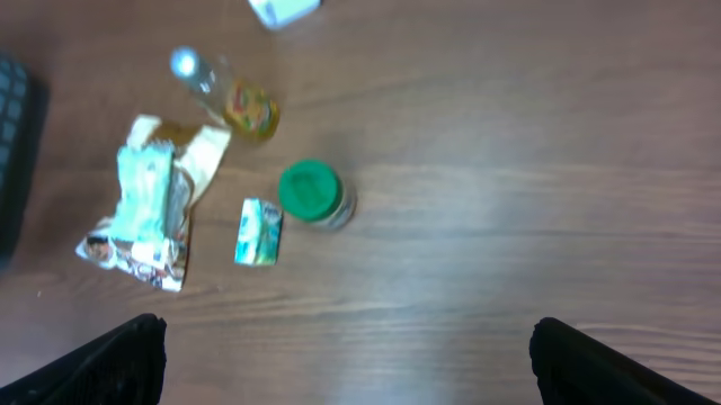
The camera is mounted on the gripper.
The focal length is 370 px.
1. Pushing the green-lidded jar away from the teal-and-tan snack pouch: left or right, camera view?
right
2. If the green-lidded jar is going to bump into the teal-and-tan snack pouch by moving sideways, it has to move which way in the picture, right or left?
left
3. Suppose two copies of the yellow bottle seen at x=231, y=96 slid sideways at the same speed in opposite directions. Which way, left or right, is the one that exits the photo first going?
left
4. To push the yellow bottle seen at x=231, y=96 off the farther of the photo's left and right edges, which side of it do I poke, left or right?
left
